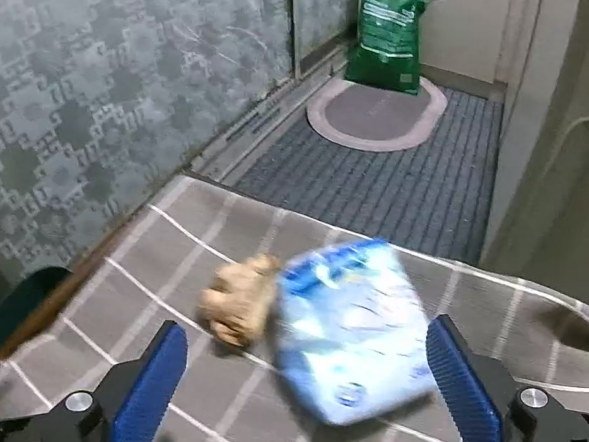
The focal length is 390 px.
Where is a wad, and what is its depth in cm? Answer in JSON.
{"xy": [238, 301], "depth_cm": 17.2}
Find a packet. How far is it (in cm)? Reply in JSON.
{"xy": [354, 338], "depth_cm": 15.5}
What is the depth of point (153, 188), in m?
0.72
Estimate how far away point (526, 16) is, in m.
0.93
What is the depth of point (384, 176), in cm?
96.1
